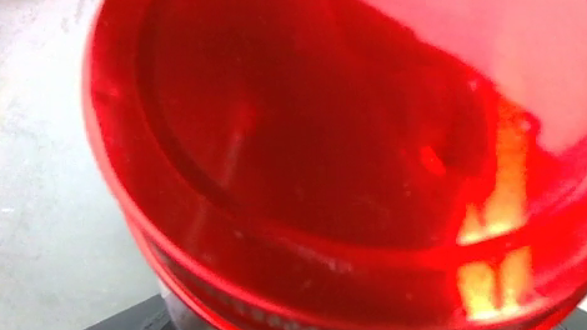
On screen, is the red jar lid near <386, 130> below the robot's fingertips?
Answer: No.
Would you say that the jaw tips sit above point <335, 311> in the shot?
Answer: Yes.
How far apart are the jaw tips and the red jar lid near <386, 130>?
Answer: Roughly 10.2 cm.
